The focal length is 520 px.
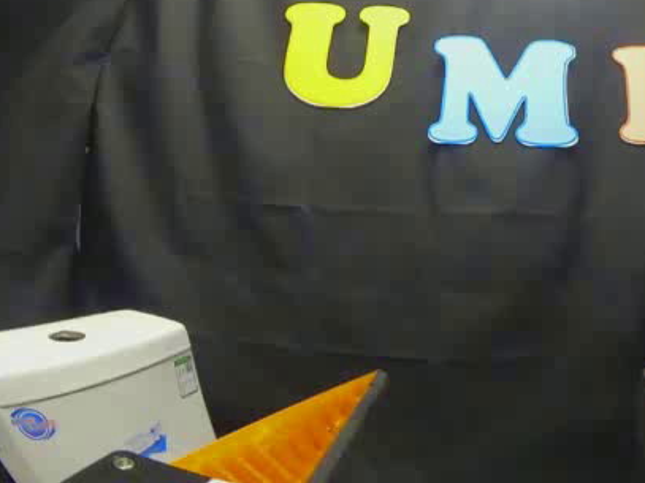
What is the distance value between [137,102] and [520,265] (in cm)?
108.0

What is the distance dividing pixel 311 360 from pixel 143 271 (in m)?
0.475

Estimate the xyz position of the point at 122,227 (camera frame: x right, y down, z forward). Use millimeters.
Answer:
(-521, -19, 1266)

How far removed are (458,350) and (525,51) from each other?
852 mm

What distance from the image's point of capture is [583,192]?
1080 mm

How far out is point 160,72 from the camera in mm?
1294

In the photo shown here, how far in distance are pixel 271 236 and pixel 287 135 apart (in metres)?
0.276

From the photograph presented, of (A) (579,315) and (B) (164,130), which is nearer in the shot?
(A) (579,315)

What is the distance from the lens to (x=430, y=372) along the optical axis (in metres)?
1.131

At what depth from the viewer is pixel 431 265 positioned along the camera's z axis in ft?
3.736

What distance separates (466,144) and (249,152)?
525mm

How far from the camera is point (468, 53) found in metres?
1.163

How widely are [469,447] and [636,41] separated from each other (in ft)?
4.160

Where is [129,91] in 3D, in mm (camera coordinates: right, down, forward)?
(-558, -417, 1300)

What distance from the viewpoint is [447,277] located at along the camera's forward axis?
3.707ft

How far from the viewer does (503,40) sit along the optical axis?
115.3 cm

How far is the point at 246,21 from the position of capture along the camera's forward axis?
129.3cm

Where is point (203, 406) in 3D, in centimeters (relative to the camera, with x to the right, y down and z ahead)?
(-19.1, 26.9, 71.0)

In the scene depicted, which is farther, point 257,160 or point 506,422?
point 257,160

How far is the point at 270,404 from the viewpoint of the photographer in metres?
1.225
